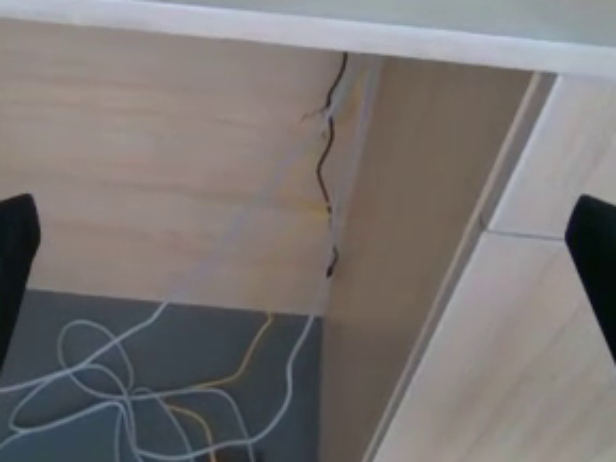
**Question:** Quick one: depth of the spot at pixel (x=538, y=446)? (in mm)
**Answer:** 718 millimeters or so.

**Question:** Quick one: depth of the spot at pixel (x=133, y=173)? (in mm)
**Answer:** 1092 millimeters or so.

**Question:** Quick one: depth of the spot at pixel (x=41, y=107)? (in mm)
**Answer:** 997 millimeters or so.

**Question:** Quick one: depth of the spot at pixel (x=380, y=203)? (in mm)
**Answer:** 846 millimeters or so.

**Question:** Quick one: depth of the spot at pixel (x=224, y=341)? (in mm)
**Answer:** 1298 millimeters or so.

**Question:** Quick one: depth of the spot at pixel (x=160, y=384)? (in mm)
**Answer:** 1239 millimeters or so.

